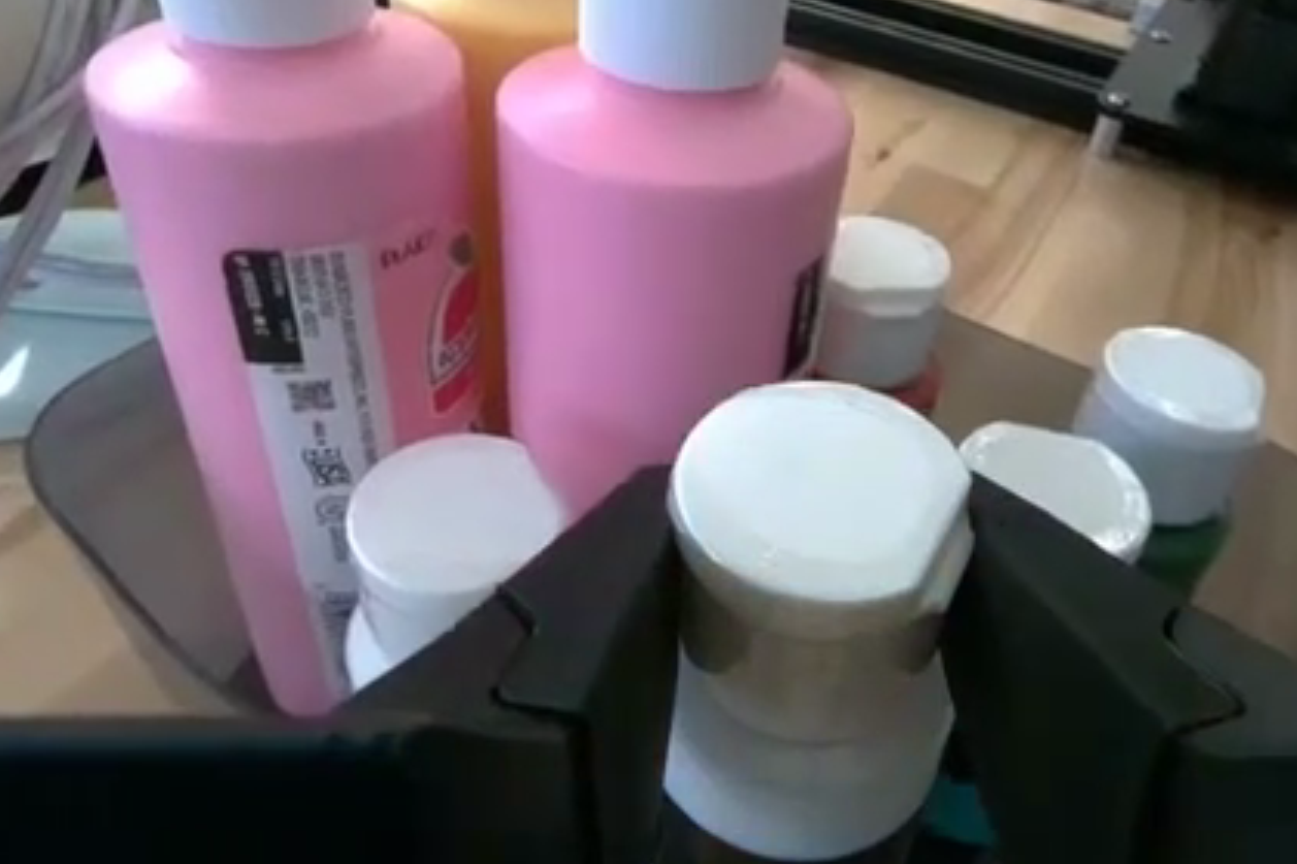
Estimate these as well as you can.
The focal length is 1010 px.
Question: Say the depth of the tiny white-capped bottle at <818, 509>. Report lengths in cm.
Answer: 8.7cm

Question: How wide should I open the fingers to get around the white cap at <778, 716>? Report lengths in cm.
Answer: 2.5cm

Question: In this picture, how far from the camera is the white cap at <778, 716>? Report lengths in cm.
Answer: 9.1cm

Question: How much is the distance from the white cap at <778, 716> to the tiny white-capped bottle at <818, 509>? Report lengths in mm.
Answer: 20mm

